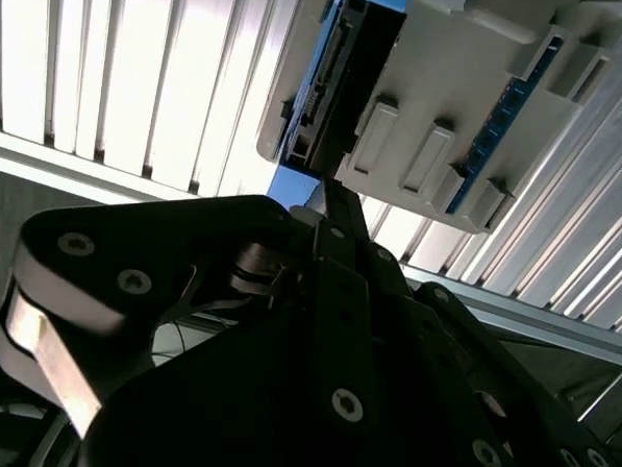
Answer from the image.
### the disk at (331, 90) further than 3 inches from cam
yep

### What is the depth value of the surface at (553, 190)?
approximately 344 millimetres

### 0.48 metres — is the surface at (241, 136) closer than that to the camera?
yep

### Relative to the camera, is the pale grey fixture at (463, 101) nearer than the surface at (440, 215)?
yep

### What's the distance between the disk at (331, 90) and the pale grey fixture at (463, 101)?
approximately 178 millimetres

